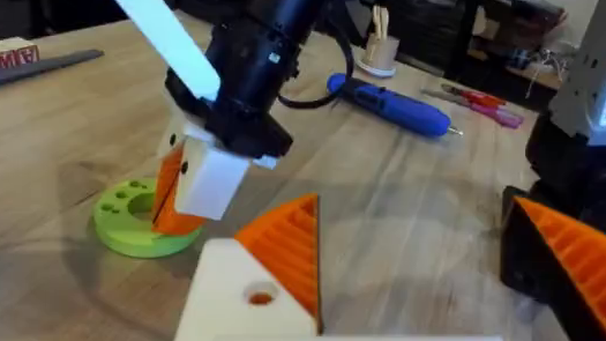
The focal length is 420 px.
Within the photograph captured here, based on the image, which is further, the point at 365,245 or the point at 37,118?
the point at 37,118

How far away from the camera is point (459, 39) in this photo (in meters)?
1.644

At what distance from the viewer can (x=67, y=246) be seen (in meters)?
0.337

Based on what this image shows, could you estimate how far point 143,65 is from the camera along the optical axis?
2.107 feet

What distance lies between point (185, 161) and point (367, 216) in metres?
0.231

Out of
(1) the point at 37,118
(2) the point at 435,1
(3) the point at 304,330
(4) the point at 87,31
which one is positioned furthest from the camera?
(2) the point at 435,1

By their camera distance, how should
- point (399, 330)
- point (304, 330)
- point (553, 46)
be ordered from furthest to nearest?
point (553, 46) → point (399, 330) → point (304, 330)

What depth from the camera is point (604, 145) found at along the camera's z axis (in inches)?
14.97

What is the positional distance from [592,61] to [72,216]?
47.3 cm

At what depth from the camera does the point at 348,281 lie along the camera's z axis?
1.216 ft

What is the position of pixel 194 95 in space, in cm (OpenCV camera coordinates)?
(-6.8, -4.7, 26.7)

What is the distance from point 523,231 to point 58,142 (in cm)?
44.9

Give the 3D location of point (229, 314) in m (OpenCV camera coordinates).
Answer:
(-0.018, 0.035, 0.101)

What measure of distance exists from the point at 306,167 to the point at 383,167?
0.110 metres

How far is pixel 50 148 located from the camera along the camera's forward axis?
0.434 meters

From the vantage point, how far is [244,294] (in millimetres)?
108

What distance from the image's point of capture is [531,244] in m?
0.143

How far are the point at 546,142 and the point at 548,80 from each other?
1651mm

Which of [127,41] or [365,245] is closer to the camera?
[365,245]

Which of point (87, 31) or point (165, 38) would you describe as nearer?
point (165, 38)

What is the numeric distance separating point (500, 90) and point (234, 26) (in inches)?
73.46

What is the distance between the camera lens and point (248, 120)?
27.2 centimetres

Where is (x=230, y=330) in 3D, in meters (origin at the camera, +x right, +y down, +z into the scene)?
(-0.017, 0.037, 0.097)
